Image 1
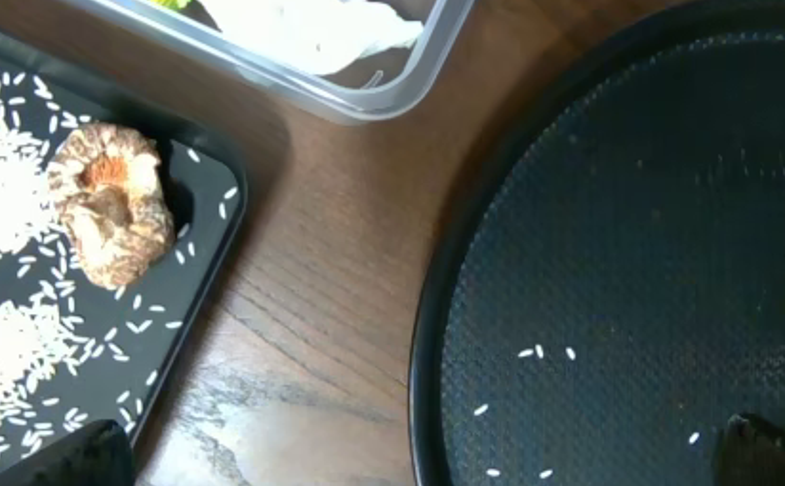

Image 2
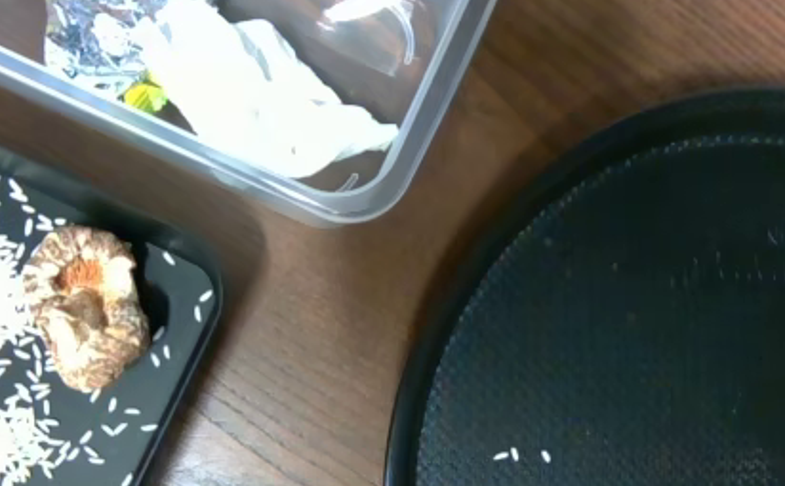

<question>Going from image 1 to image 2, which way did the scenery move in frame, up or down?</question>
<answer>Down.</answer>
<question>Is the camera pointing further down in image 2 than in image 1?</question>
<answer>No.</answer>
